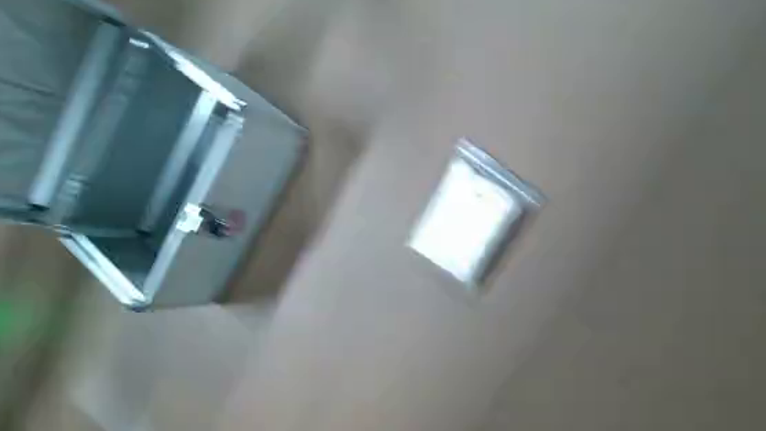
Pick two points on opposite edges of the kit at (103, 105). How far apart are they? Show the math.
Physical span: about 24.6 cm
Edge pixels: (38, 224), (145, 30)
Apparent span = sqrt((145 - 38)^2 + (224 - 30)^2) = 222 px
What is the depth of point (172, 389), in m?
0.706
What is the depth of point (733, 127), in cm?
44.1
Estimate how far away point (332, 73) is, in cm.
58.8
